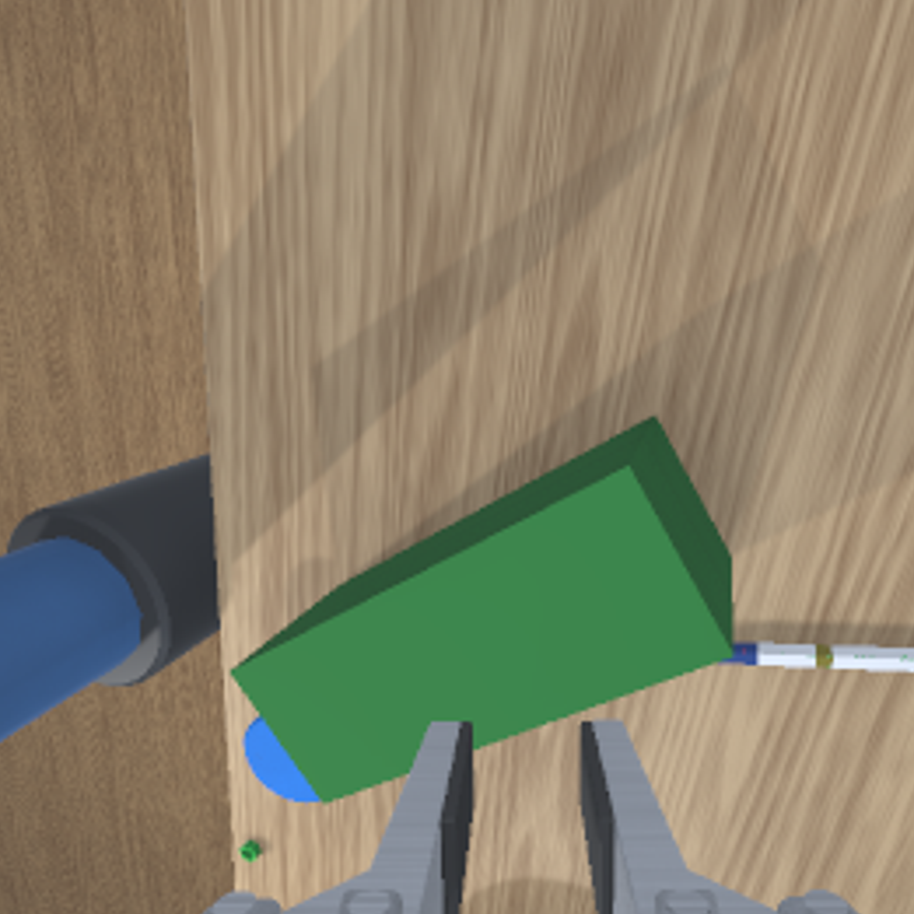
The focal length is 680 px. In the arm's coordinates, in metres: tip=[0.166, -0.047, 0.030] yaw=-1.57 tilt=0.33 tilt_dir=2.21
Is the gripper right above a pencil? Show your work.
Pencil: pixel (863, 656)
Going straight down, the gripper lands at: (582, 625)
Error right in the picture ≈ 0.085 m
Error up in the picture ≈ -0.033 m
Picture right, in the arm's axes = (cos(yaw), sin(yaw)) = (cos(-1.57), sin(-1.57)) = (0.001, -1.000)
Picture up, in the arm's axes = (-sin(yaw), cos(yaw)) = (1.000, 0.001)
Move = error right * picture right + error up * picture up = 0.085 * (0.001, -1.000) + (-0.033) * (1.000, 0.001) = (-0.033, -0.085) m
Goal = tip + move = (0.166, -0.047) + (-0.033, -0.085) = (0.133, -0.132) m
Length of the move = sqrt((-0.033)^2 + (-0.085)^2) = 0.091 m
Lined up (within 0.02 m)? 0.091 >= 0.02, so no
